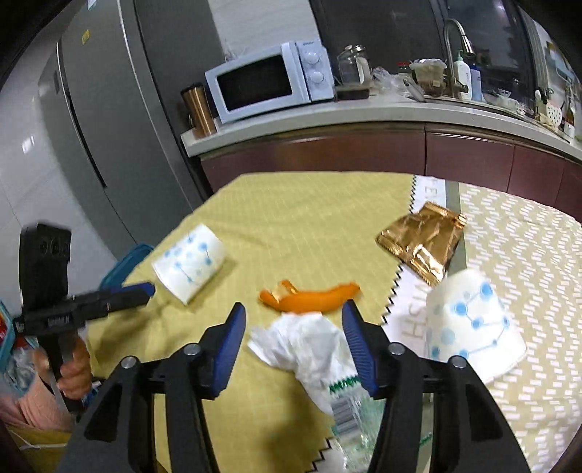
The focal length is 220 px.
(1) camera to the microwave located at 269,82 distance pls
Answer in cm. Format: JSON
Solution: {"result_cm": 62.2}
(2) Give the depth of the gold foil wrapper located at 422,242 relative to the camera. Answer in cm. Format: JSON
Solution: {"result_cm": 19.8}
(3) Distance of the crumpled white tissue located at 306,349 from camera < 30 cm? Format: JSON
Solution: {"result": true}
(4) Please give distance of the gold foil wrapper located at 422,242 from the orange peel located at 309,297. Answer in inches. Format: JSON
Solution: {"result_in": 5.0}
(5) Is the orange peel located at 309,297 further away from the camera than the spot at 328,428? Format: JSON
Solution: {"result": true}
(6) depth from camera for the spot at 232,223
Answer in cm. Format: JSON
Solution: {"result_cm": 32.3}
